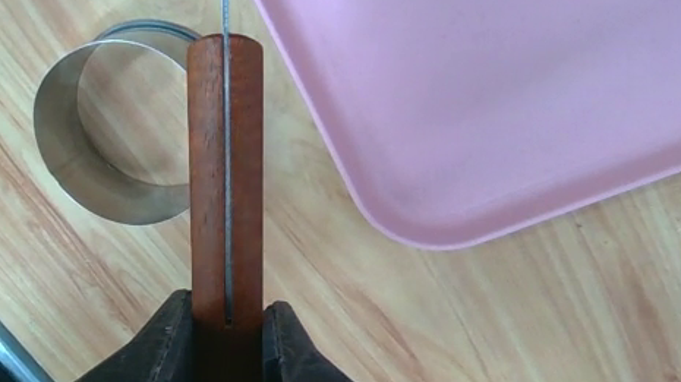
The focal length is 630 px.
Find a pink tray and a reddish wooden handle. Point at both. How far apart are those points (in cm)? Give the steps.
Pink tray: pixel (549, 41), depth ≈ 20.8 cm
Reddish wooden handle: pixel (226, 340), depth ≈ 11.8 cm
Difference across the image ≈ 13.3 cm
Depth difference = 20.8 − 11.8 = 9.0 cm
Straight-line distance = √(difference across the image² + depth difference²) = √(13.3² + 9.0²) = 16.1 cm
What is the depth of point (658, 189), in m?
0.225
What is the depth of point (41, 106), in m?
0.219
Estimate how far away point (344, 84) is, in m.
0.227
